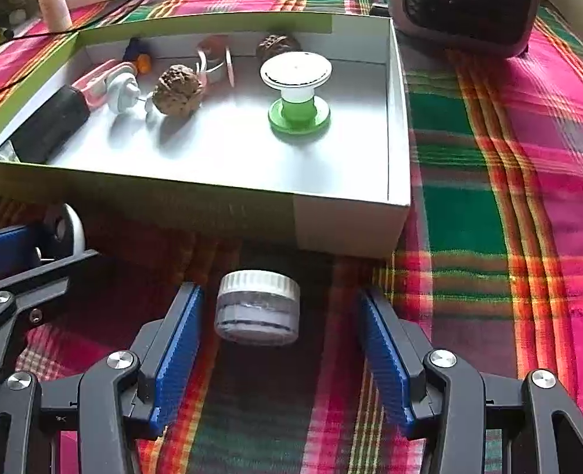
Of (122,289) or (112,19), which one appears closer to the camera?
(122,289)

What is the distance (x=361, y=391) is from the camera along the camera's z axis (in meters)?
0.112

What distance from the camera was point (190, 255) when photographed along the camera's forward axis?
5.57 inches

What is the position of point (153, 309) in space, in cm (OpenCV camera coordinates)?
(-5.3, 2.9, 13.0)

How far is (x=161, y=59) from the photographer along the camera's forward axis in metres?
0.228

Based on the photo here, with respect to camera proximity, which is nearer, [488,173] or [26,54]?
[488,173]

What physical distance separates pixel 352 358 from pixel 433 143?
117 mm

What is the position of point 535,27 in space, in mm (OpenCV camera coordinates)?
(268, -215, 269)

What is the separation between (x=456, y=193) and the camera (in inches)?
6.03

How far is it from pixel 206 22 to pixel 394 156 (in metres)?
0.156

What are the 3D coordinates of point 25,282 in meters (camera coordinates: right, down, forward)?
(-0.086, 0.017, 0.092)

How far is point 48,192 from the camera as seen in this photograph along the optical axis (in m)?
0.142

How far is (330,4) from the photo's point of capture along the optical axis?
27.8cm

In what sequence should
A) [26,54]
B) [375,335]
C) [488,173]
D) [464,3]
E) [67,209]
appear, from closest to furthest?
1. [375,335]
2. [67,209]
3. [488,173]
4. [464,3]
5. [26,54]

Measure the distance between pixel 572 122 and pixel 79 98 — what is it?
326mm

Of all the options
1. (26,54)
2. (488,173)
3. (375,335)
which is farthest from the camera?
(26,54)

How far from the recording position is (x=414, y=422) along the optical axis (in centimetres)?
6.7

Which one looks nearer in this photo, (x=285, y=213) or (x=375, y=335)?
(x=375, y=335)

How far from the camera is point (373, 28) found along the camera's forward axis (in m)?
0.188

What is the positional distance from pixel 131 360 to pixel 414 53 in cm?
25.1

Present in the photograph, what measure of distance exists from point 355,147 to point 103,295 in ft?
0.441

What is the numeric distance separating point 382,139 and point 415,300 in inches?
3.35

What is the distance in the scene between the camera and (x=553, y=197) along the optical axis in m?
0.148
